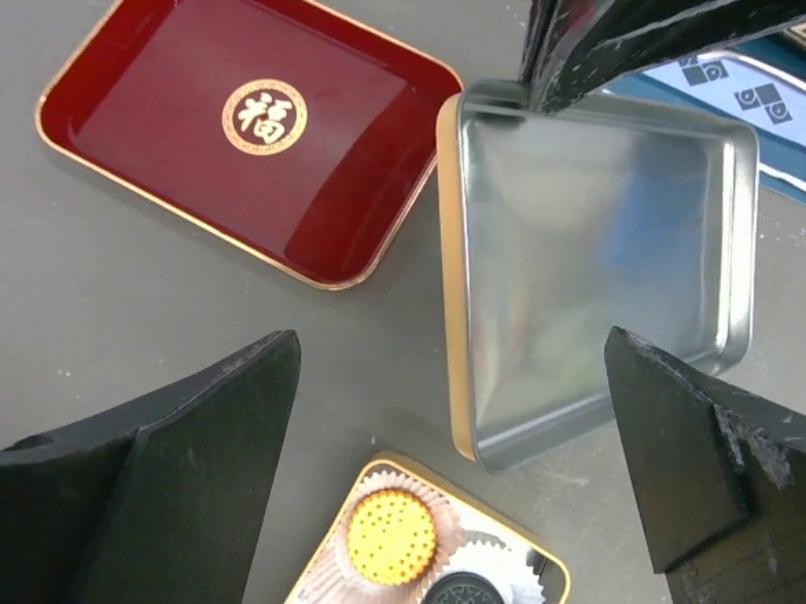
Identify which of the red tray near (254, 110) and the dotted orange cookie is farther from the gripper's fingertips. the red tray
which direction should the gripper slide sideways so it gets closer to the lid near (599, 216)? right
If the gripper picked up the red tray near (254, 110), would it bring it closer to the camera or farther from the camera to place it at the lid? closer
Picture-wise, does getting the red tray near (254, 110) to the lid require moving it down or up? down
